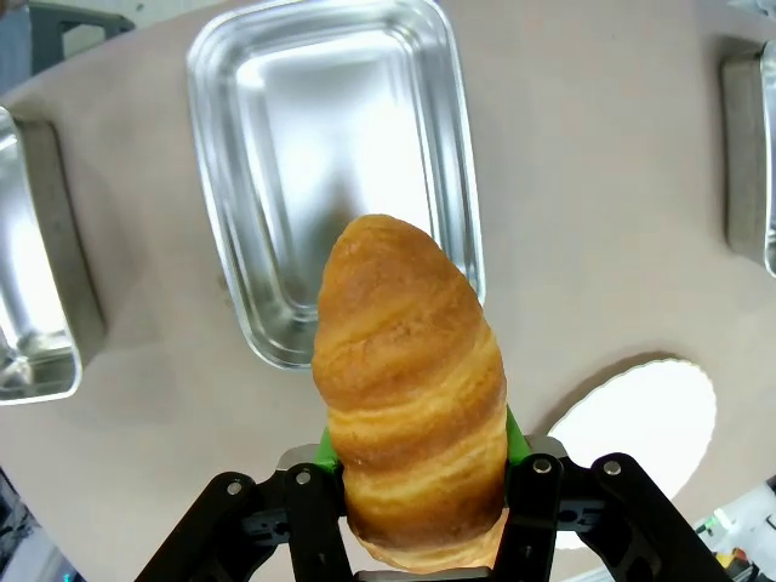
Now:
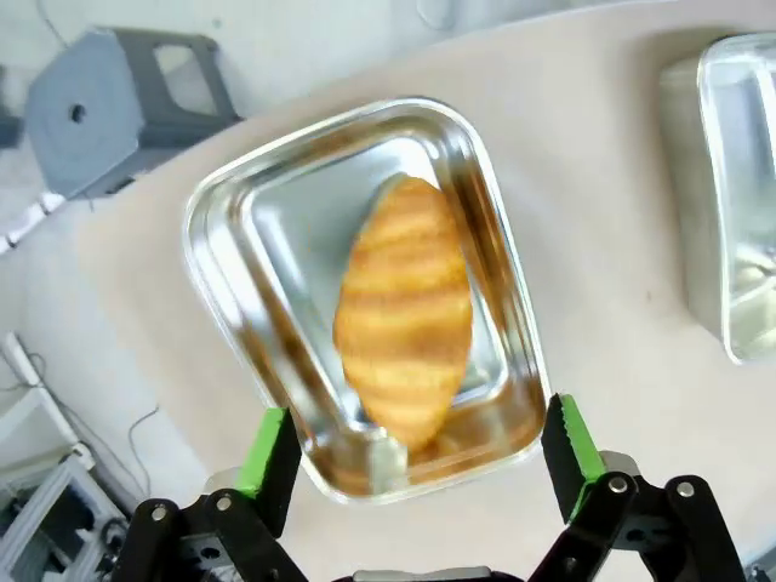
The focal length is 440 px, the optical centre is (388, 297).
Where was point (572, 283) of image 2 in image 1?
[146, 256]
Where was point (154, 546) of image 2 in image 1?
on the gripper
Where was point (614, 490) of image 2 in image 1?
on the gripper
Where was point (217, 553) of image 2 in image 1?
on the gripper
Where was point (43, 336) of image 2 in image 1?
out of view
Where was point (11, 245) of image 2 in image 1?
out of view
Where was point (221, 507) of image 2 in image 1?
on the gripper
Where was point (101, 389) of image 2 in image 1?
out of view
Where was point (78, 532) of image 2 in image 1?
out of view
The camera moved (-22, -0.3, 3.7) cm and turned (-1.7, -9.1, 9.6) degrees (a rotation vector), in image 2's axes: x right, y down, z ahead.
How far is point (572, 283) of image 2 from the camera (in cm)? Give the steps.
Same point in image 1: (146, 256)
Lens distortion: too large to triangulate
Estimated depth ≈ 23.5 cm
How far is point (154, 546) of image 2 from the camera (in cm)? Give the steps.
Same point in image 1: it moves with the camera, so can't triangulate
Estimated depth ≈ 7.8 cm
